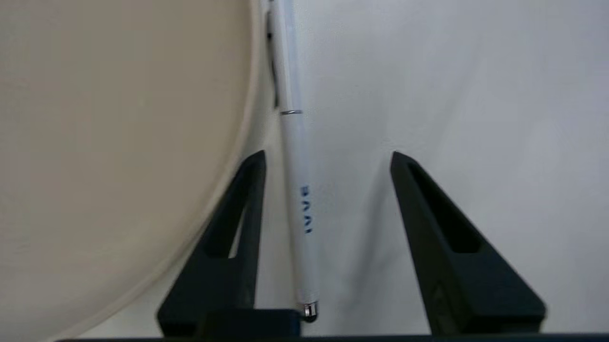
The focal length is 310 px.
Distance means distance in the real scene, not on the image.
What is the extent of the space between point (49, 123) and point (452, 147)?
16.7 centimetres

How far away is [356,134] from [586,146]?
0.399 feet

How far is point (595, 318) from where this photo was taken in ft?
0.543

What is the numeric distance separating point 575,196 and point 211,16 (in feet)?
0.632

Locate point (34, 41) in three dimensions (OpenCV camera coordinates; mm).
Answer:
(-98, -48, 109)

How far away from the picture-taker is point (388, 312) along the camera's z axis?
147 millimetres

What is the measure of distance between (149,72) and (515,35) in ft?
0.533

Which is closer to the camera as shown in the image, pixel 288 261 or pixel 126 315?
pixel 288 261

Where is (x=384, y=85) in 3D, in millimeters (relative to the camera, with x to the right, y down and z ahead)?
(33, -40, 136)

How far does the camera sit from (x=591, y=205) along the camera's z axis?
15.9 centimetres

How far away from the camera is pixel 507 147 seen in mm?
148

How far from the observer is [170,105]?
0.117 meters

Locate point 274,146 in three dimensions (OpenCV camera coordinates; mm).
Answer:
(-15, -12, 131)

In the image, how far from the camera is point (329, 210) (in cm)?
13.8

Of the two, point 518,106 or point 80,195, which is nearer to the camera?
point 80,195

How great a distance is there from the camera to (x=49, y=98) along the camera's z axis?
0.112 meters

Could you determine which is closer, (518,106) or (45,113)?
(45,113)

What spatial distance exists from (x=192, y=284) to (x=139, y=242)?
0.230ft

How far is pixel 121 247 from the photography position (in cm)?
14.9

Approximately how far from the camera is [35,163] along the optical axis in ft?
0.373

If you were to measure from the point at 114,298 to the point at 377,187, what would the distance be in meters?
0.132
